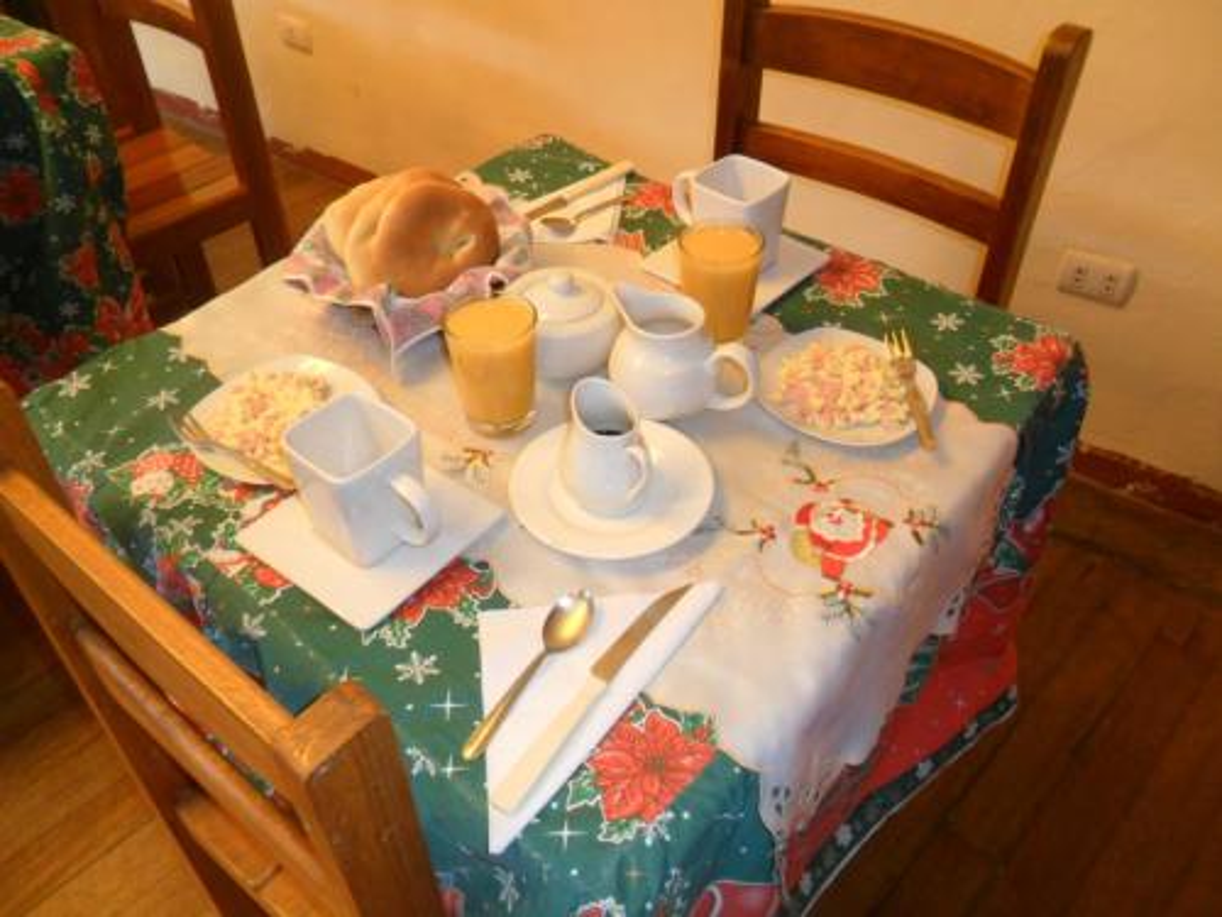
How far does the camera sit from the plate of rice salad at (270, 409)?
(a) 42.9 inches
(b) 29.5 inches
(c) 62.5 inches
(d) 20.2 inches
a
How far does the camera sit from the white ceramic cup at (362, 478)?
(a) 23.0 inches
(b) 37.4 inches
b
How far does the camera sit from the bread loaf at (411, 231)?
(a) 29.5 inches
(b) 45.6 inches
b
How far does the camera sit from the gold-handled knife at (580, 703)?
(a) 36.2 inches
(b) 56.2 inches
a
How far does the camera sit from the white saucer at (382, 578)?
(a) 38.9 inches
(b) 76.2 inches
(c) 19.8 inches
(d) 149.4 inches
a
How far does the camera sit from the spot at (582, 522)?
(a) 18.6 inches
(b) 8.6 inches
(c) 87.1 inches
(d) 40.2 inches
d
